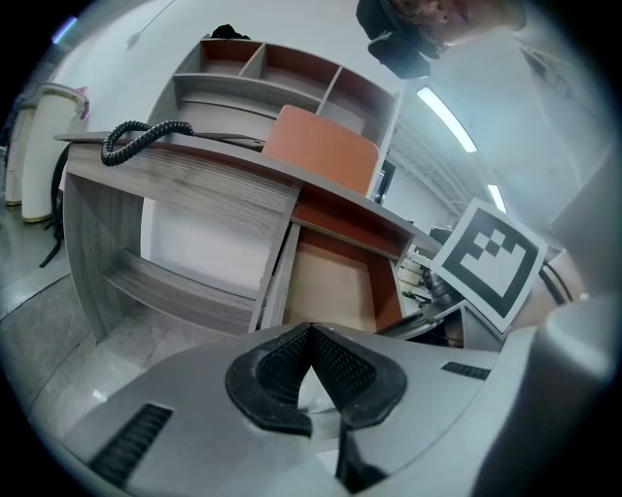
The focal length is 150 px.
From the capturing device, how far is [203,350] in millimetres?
52

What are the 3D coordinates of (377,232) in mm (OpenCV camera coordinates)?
(113, -26, 230)

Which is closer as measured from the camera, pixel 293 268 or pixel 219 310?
pixel 293 268

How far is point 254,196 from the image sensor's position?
17.4 cm

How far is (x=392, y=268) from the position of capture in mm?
240

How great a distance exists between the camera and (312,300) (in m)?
0.207

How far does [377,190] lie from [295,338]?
12.985 ft

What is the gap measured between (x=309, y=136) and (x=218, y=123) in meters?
0.584

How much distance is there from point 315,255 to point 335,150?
0.169 meters

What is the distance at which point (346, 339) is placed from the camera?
0.077 m

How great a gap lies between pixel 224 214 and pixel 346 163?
0.171 metres

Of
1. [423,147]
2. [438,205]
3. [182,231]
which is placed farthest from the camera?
[438,205]

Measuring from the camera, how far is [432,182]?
2993 millimetres

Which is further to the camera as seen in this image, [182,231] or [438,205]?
[438,205]

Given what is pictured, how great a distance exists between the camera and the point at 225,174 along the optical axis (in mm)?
158

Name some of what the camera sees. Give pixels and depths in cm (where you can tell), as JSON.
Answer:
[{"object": "grey wooden desk", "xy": [193, 184], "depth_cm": 15.3}, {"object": "reddish board", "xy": [320, 146], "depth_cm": 15.7}, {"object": "coiled black cable", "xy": [146, 131]}]

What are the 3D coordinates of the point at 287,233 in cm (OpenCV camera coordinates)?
(-3.2, -2.1, 20.3)

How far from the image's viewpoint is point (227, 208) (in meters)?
0.172
